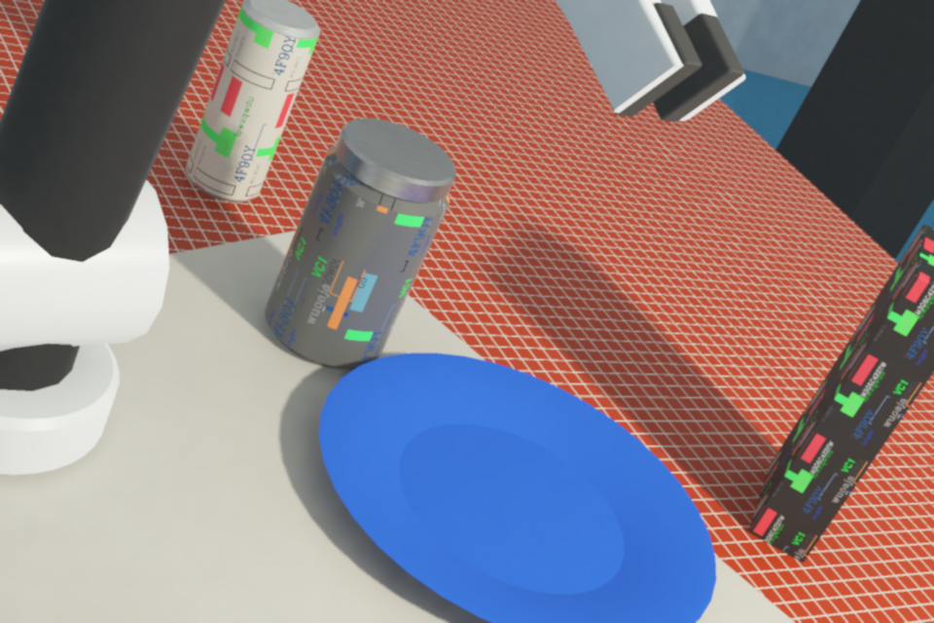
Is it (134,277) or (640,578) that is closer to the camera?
(134,277)

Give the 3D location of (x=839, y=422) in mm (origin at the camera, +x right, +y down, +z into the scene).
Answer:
(221, 66, 874)

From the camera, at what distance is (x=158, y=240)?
2.268ft

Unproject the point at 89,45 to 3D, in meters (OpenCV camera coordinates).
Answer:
(-0.151, -0.107, 0.592)

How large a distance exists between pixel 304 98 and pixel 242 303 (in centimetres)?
33.5

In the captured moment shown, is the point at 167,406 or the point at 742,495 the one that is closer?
the point at 167,406

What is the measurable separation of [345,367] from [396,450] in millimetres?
73

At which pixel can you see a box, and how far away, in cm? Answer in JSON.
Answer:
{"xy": [852, 409], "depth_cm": 86.8}

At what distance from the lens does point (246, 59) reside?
950mm

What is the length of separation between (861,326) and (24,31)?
63.9cm

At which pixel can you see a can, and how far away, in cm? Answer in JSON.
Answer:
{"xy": [251, 98], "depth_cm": 96.1}

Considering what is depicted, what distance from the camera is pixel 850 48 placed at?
3.67m

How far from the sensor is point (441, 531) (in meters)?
0.79

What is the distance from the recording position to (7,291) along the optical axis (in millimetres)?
644

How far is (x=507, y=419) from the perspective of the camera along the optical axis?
0.90m

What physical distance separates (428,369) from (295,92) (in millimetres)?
217

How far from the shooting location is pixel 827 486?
2.925 feet

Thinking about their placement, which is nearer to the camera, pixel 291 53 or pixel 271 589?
pixel 271 589

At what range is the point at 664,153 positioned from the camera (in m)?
1.42
